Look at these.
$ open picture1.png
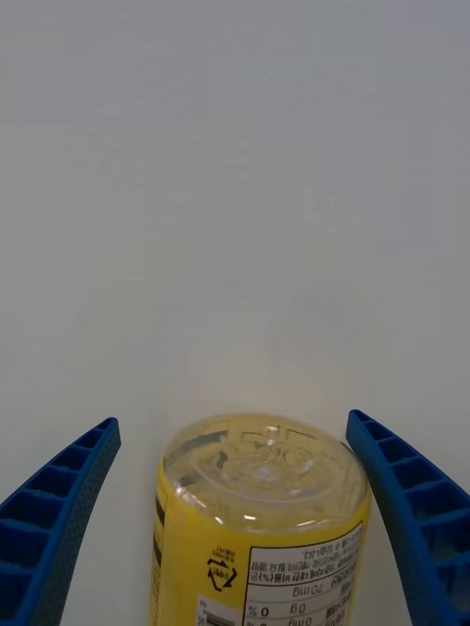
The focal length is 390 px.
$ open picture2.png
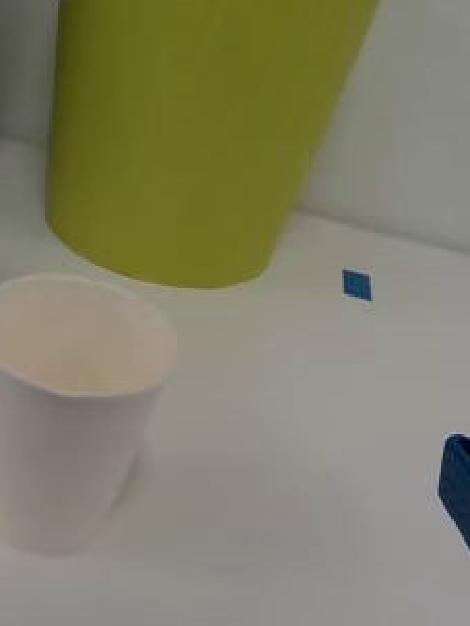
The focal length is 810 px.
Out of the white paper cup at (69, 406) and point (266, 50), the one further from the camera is point (266, 50).
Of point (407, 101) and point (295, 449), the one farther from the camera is point (407, 101).
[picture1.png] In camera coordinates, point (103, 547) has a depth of 20.4 cm.
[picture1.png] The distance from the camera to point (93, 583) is 20.9 cm.
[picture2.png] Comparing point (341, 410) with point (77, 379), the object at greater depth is point (341, 410).
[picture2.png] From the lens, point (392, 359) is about 48.6 cm away.
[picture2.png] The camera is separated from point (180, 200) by 45.8 cm.
